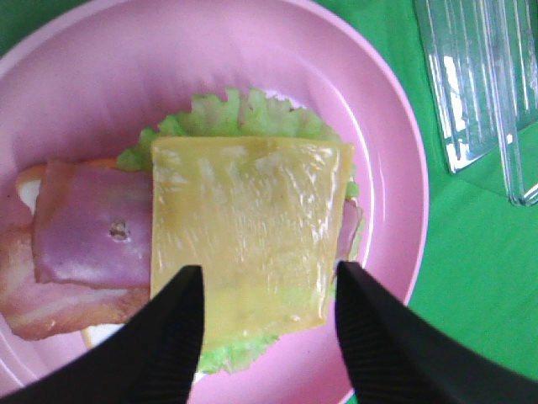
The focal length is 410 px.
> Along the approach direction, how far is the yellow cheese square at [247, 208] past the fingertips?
0.046 m ahead.
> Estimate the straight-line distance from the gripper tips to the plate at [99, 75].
Looks like 0.098 m.
